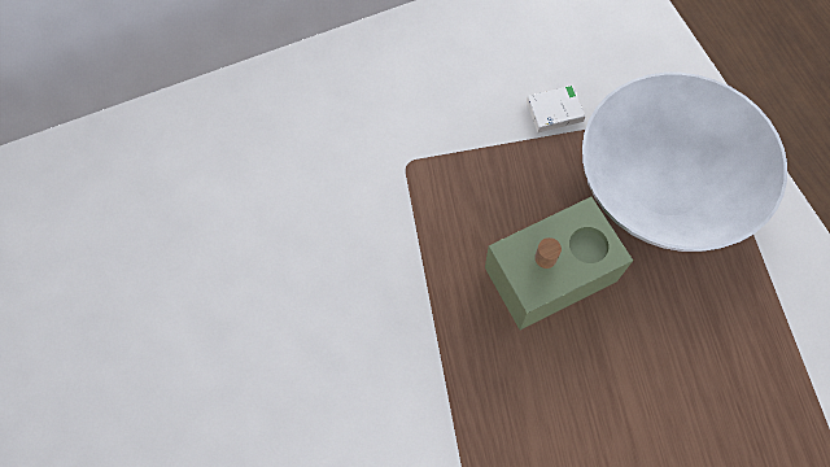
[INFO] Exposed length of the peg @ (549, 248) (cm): 2.5
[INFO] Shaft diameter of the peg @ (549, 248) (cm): 2.0
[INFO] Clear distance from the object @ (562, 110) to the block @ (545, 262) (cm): 11.0
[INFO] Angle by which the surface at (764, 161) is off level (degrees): 61
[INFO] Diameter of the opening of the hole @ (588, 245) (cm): 3.5
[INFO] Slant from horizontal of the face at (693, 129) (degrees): 36
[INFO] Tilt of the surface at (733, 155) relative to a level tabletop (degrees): 41
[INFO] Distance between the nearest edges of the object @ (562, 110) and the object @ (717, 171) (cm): 3.0
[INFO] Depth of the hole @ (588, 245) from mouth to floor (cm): 0.9
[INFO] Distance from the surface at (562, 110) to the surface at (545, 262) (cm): 20.8
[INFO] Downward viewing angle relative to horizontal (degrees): 68
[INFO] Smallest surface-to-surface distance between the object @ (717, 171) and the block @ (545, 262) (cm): 0.6
